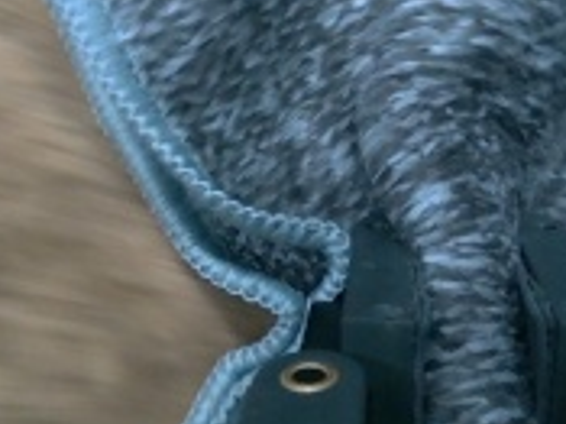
What's the 3D distance the spot at column 357, row 205 to the spot at column 328, row 254?
8 mm
What's the 3D distance the cloth at column 486, row 43 to the spot at column 315, row 163?
30 mm
What's the 3D distance the spot at column 454, row 66 to the spot at column 347, row 364?
46 mm
What's the 3D distance the spot at column 447, row 27 to the spot at column 380, row 279?
39 mm
Are the camera and the cloth at column 486, row 43 separated by more than 200 mm? Reply YES or NO.
NO
Let me know the depth of the spot at column 454, row 66.
94 mm
